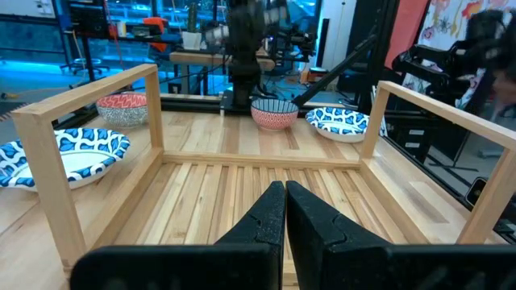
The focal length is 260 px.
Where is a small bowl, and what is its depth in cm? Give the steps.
Pixel: (275, 118)
Endpoints: (251, 114), (297, 114)
Size in the image = 297 − 251 = 46 px
Real size ≈ 10.9 cm
Distance = focal length × real size / size in the image = 260 × 10.9 / 46 = 61.6 cm
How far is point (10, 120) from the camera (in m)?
2.651
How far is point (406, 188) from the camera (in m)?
0.436
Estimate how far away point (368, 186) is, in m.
0.449
